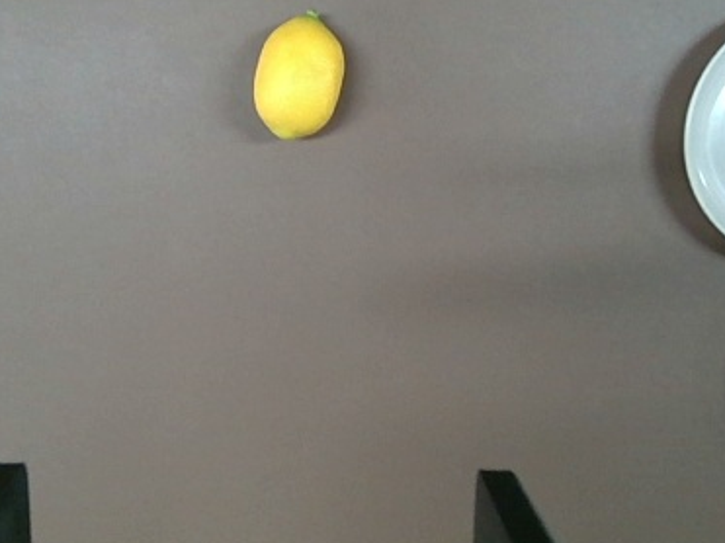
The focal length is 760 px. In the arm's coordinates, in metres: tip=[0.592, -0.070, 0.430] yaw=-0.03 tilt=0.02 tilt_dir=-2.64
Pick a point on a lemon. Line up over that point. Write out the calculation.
Lemon: pixel (298, 86)
Going straight down, the gripper lands at: (299, 246)
Gap right in the image ~ 0.002 m
Gap up in the image ~ 0.119 m
Image right, in the arm's axes = (cos(yaw), sin(yaw)) = (cos(-0.03), sin(-0.03)) = (1.000, -0.030)
Image up, in the arm's axes = (-sin(yaw), cos(yaw)) = (0.030, 1.000)
Move = gap right * image right + gap up * image up = 0.002 * (1.000, -0.030) + 0.119 * (0.030, 1.000) = (0.006, 0.119) m
New position = tip + move = (0.592, -0.070) + (0.006, 0.119) = (0.598, 0.049) m
Length of the move = sqrt(0.006**2 + 0.119**2) = 0.119 m
Lined up already (within 0.02 m)? 0.119 >= 0.02, so no
